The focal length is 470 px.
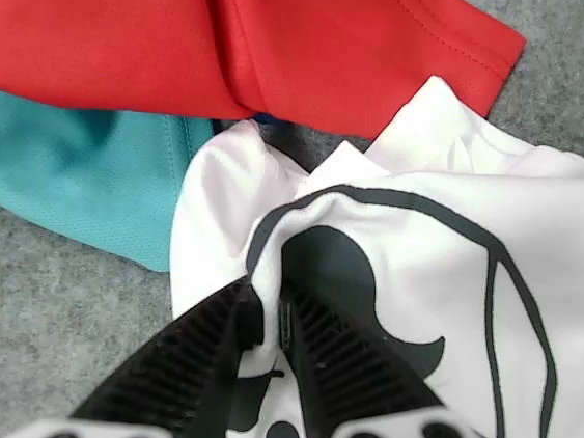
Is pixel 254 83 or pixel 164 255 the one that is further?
pixel 164 255

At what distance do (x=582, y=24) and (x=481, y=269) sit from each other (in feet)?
0.34

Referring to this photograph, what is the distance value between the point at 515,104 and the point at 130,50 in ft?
0.43

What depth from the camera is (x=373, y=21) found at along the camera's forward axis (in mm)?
154

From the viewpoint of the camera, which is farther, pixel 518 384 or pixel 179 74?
pixel 518 384

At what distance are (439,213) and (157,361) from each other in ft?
0.30

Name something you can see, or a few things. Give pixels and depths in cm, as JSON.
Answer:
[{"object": "red shirt", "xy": [278, 35], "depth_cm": 13.6}]

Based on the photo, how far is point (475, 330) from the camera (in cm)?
15.0

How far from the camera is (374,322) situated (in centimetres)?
14.8

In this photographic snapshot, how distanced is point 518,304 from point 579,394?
0.04m

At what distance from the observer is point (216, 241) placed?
13.5 cm

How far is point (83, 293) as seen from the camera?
0.17 metres

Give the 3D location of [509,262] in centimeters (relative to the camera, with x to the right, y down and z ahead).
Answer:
(6.6, 1.3, 14.5)

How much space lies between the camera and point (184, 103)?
0.438 feet

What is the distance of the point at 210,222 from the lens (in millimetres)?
135

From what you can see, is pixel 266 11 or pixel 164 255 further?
pixel 164 255

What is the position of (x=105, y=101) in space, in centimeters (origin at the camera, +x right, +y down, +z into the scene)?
(-5.1, -3.2, 12.9)

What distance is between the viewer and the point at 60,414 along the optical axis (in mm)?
167
